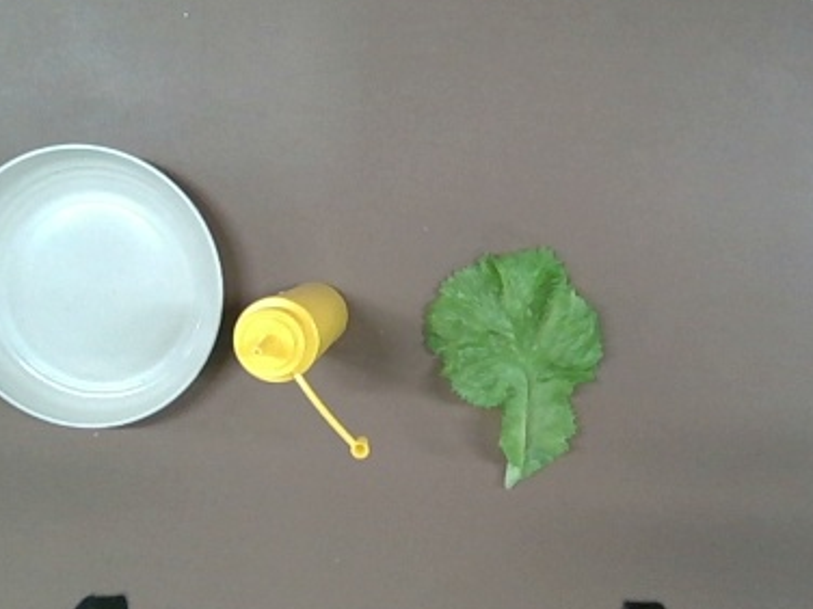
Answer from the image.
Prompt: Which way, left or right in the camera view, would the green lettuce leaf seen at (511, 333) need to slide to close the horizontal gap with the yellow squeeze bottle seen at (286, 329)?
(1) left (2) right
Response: 1

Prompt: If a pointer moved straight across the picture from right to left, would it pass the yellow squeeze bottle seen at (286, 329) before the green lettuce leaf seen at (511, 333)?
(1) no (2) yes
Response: 1

